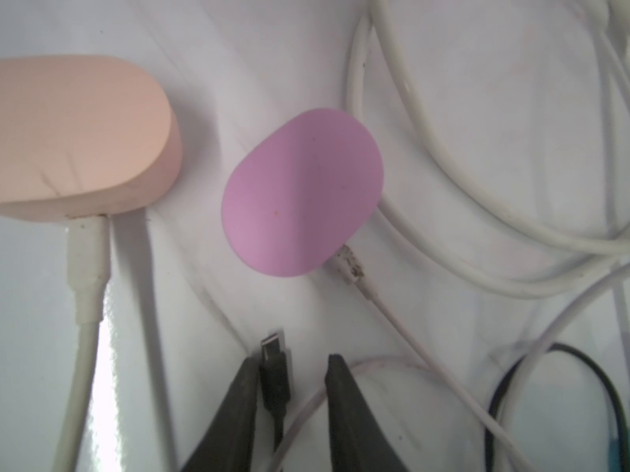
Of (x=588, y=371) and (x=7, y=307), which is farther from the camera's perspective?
(x=588, y=371)

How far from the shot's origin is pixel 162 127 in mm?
69

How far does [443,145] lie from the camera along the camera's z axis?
0.410ft

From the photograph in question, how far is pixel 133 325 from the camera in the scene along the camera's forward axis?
0.08m

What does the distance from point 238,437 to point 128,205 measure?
0.07m

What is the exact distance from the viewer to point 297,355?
3.98 inches

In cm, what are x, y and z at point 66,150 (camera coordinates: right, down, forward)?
(-6.5, -2.1, 6.1)

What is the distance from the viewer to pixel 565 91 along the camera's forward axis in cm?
15.6

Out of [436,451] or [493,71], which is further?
[493,71]

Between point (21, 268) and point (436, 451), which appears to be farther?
point (436, 451)

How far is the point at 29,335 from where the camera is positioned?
0.07 m

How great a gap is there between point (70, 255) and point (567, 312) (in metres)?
0.21

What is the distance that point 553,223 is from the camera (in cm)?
14.5

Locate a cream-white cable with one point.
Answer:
(82,286)

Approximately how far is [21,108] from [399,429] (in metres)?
0.16

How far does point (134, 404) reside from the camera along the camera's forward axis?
0.08 meters

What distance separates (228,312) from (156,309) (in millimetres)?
25

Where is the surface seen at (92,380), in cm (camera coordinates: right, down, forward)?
(-6.5, 3.9, 7.2)
